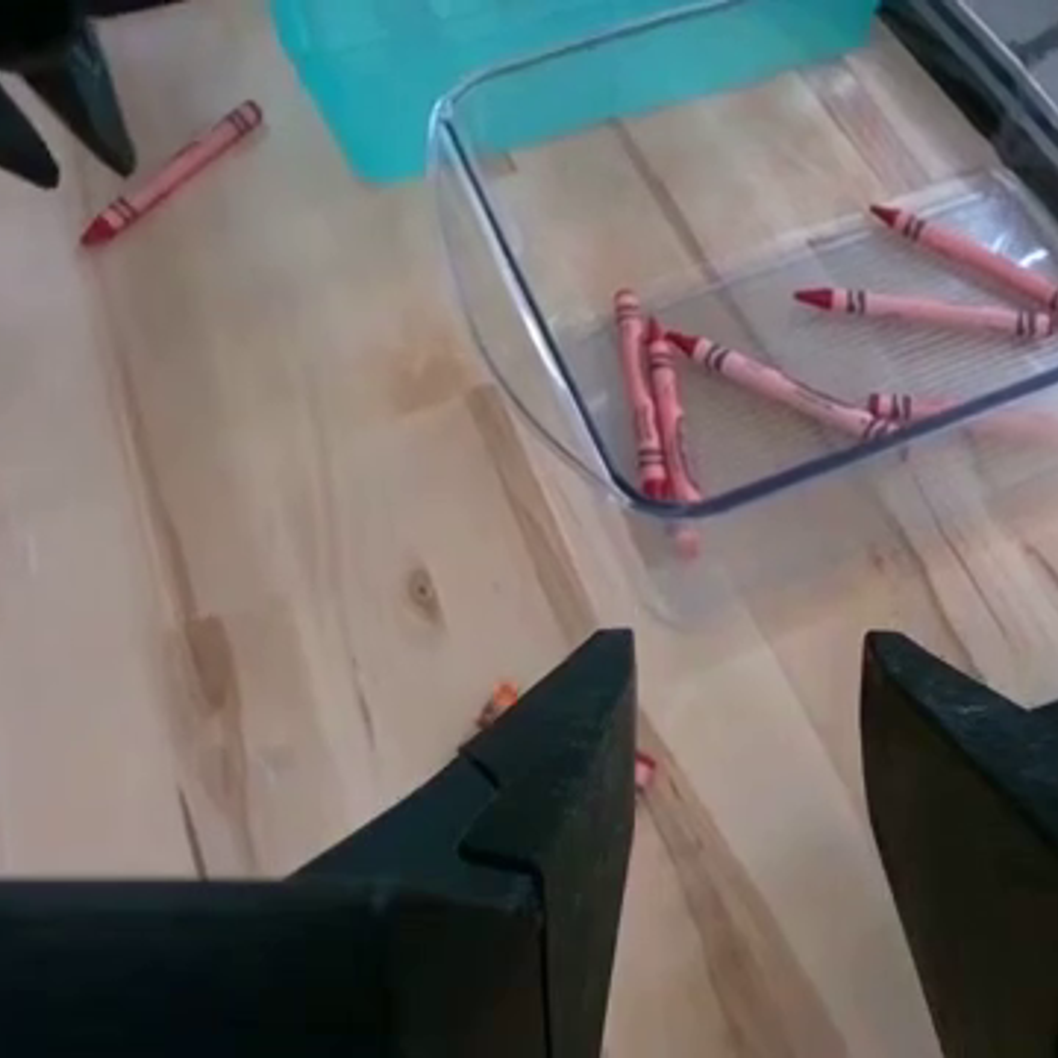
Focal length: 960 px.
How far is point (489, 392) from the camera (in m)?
0.338
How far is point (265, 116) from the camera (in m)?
0.405
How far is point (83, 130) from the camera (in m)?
0.312
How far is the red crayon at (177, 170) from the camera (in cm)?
40.0
